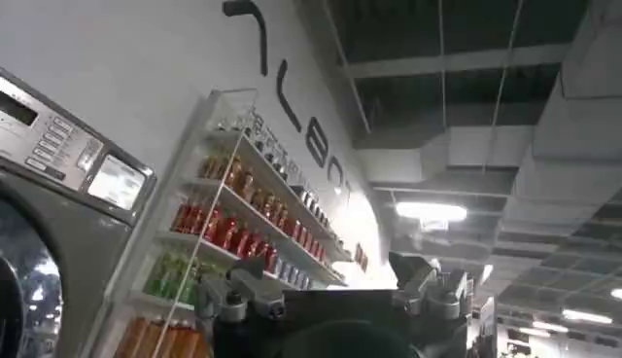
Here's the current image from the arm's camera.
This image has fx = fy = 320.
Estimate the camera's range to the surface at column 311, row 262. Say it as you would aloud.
ten feet
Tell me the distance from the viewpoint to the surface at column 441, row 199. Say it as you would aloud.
twenty feet
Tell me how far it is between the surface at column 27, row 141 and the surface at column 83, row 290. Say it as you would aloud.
one foot
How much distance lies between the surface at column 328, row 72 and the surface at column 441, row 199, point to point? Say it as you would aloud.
twelve feet
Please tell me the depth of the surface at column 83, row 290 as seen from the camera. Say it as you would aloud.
two feet
